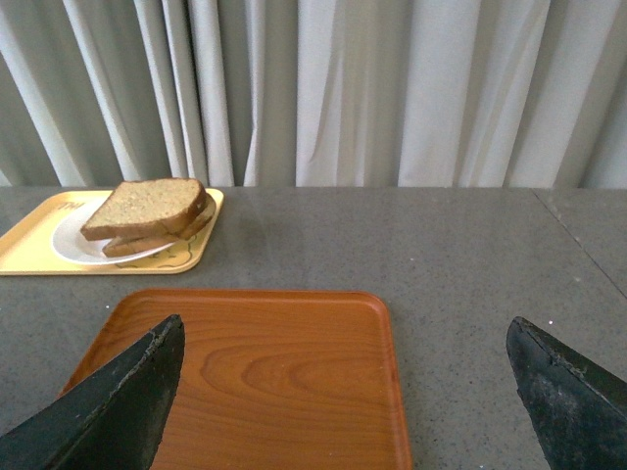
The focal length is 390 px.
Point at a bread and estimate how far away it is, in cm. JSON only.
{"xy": [153, 208], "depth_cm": 50.0}
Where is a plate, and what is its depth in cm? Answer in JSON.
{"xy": [69, 244], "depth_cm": 53.1}
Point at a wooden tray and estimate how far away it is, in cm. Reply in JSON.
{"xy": [288, 386], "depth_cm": 36.2}
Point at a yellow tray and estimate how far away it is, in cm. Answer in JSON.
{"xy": [26, 255], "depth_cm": 55.2}
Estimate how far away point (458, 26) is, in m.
0.528
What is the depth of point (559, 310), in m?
0.442
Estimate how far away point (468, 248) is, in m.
0.545
